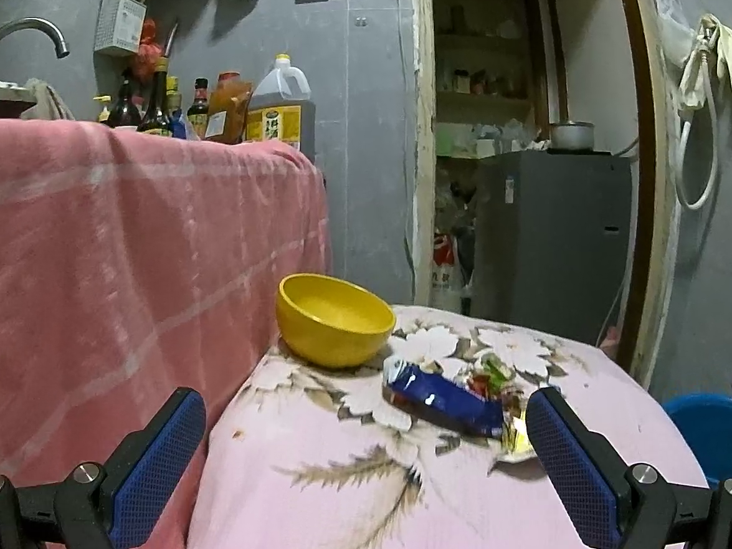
<question>Which image direction, right or left, takes a centred tool toward the grey fridge located at (551, 225)?</question>
<answer>right</answer>
<question>Suppose the image is cut down the middle and the two halves trade places. Would the part of the grey fridge located at (551, 225) then sit in the left-hand half?</question>
<answer>yes</answer>
